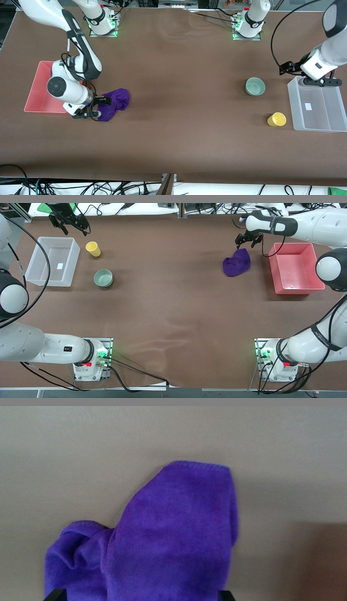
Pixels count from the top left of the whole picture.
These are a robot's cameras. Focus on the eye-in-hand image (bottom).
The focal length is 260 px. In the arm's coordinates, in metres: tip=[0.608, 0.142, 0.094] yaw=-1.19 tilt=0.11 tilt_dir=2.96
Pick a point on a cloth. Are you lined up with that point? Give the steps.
Cloth: pixel (149, 553)
Going straight down, the gripper lands at: (154, 549)
Error right in the picture ≈ -0.004 m
Error up in the picture ≈ -0.005 m
Picture right, in the arm's axes = (cos(yaw), sin(yaw)) = (cos(-1.19), sin(-1.19)) = (0.372, -0.928)
Picture up, in the arm's axes = (-sin(yaw), cos(yaw)) = (0.928, 0.372)
Move = error right * picture right + error up * picture up = -0.004 * (0.372, -0.928) + (-0.005) * (0.928, 0.372) = (-0.006, 0.002) m
New position = tip + move = (0.608, 0.142) + (-0.006, 0.002) = (0.602, 0.144) m
Distance to move = sqrt((-0.006)^2 + 0.002^2) = 0.006 m
Lined up (within 0.02 m)? 0.006 < 0.02, so yes
